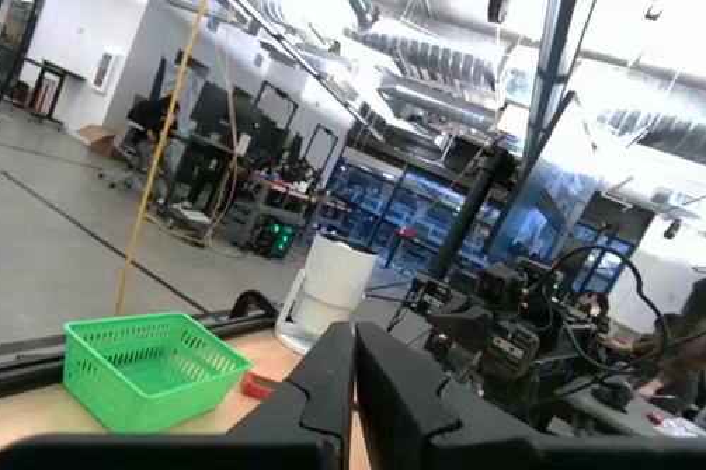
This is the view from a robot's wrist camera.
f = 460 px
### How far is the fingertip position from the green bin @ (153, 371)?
Approximately 41.5 cm.

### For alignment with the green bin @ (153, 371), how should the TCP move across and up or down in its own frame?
Left 17.2 cm, down 21.9 cm.

